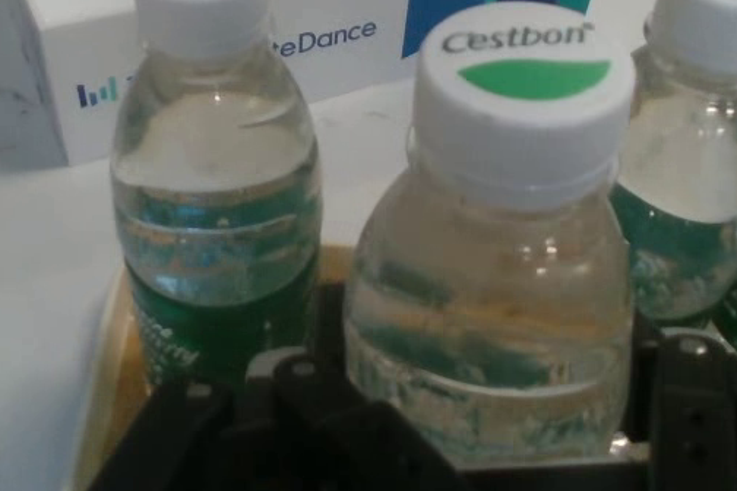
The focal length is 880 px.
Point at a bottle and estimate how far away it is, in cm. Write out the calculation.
Position in the image: (217, 192)
Opposite edges: (112, 164), (316, 153)
Size in pixels = sqrt((316 - 112)^2 + (164 - 153)^2) = 204 px
True size ≈ 5.4 cm
Distance = focal length * true size / size in pixels = 880 * 5.4 / 204 = 23.3 cm
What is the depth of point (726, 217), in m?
0.23
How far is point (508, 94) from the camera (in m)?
0.13
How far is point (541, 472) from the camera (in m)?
0.12
